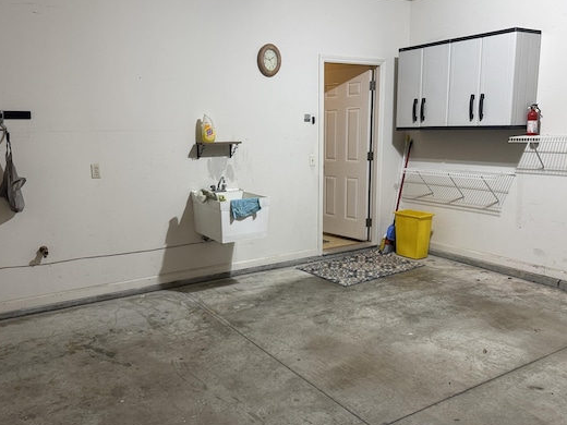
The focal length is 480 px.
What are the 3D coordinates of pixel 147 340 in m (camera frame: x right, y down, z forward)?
(-0.94, 0.89, 3.29)

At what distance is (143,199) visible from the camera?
4164 millimetres

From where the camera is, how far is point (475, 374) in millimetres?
2814

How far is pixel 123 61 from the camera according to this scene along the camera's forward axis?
393 centimetres

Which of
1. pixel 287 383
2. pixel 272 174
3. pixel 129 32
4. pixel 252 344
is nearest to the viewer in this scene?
pixel 287 383

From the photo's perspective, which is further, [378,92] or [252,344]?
[378,92]

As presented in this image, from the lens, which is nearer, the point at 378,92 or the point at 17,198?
the point at 17,198

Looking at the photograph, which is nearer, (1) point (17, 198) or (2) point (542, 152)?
(1) point (17, 198)

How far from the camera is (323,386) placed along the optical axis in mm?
2691

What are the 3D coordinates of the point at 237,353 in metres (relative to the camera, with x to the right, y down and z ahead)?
(-0.30, 0.91, 3.08)

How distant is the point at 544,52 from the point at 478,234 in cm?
181

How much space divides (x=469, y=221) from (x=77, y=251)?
3.85 meters

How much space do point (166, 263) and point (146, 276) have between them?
21 centimetres

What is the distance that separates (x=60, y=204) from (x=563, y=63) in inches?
171

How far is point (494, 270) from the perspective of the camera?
4.86 meters

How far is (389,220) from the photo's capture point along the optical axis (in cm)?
578

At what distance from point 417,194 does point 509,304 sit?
1.99 metres

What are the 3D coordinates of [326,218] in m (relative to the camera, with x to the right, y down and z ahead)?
(0.56, 0.08, 6.30)

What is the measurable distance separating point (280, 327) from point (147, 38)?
2.59m

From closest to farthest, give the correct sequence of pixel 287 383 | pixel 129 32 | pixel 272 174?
pixel 287 383
pixel 129 32
pixel 272 174

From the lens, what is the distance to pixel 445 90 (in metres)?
4.82

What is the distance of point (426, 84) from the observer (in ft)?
16.4

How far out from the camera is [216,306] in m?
3.91
